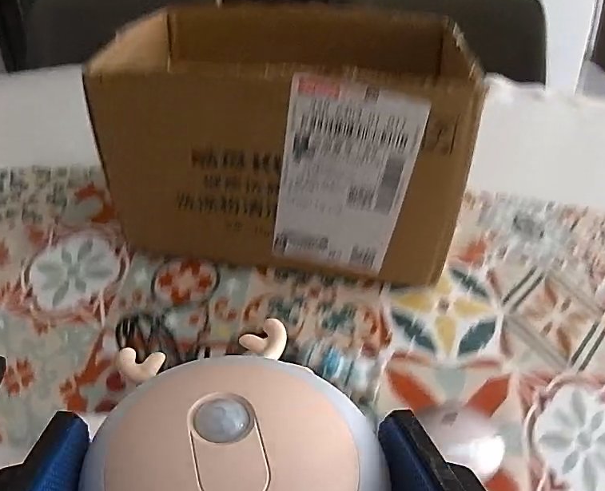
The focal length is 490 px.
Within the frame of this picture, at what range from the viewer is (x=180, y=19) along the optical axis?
1.199ft

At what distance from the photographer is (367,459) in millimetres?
95

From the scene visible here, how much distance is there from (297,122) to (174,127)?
0.236 feet

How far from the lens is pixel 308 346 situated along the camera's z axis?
0.279m

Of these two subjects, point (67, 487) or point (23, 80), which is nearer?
point (67, 487)

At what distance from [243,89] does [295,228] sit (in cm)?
9.8

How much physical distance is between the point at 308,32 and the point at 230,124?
14.4 cm

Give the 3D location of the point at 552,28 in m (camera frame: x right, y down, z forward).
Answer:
(0.812, -0.695, 1.316)

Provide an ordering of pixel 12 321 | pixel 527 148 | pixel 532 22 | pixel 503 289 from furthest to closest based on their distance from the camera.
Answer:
1. pixel 532 22
2. pixel 527 148
3. pixel 503 289
4. pixel 12 321

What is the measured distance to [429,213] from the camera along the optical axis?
0.290m

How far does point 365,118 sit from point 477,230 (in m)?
0.190

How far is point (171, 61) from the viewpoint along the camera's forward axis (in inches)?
15.26

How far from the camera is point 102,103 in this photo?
266 millimetres

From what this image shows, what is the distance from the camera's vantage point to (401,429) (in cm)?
9.9

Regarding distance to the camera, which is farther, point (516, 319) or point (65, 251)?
point (65, 251)

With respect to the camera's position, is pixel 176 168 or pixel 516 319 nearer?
pixel 176 168

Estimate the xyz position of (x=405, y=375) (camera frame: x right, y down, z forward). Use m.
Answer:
(0.065, 0.078, 0.292)

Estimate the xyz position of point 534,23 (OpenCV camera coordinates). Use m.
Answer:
(0.414, -0.390, 0.733)

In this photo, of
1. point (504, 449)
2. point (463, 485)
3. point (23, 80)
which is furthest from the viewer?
point (23, 80)

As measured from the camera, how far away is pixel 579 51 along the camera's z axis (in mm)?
1351

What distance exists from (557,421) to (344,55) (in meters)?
0.304

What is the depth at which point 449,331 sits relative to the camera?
318mm

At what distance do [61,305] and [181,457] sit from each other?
11.14 inches
